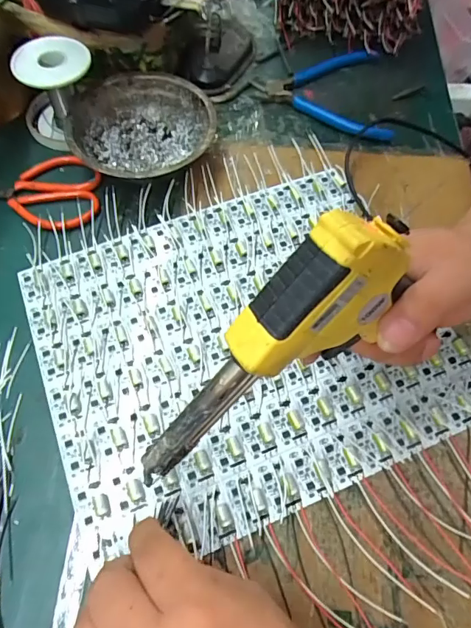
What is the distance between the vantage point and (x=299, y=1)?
0.455 m

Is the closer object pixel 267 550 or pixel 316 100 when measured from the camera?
pixel 267 550

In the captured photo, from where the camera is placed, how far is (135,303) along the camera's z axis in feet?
1.096

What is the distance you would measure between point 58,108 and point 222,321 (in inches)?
10.17

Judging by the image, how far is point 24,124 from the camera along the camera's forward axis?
1.390ft

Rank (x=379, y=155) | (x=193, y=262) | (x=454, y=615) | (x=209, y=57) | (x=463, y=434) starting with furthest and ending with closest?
1. (x=209, y=57)
2. (x=379, y=155)
3. (x=193, y=262)
4. (x=463, y=434)
5. (x=454, y=615)

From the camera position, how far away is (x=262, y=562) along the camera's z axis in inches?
10.18

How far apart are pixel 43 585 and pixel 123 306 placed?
18.7 cm

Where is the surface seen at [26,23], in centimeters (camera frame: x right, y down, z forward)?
(-19.2, -26.5, 39.3)

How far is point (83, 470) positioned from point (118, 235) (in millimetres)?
188

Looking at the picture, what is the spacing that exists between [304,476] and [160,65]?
386 millimetres

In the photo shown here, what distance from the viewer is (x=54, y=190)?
1.242 feet

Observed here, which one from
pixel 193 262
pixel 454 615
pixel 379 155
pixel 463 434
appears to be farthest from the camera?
pixel 379 155

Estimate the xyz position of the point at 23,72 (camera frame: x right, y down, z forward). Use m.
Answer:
(-0.177, -0.201, 0.358)

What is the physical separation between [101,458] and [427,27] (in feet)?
1.746

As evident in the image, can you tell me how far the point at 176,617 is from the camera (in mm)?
174

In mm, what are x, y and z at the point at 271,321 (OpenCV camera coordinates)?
(16, 4, 196)

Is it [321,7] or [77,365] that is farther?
[321,7]

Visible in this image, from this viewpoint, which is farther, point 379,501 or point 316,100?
point 316,100

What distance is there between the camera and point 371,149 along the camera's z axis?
16.63 inches

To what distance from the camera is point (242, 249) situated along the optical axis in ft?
1.151

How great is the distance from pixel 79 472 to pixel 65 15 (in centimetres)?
38.3

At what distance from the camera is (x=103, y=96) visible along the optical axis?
1.314 ft
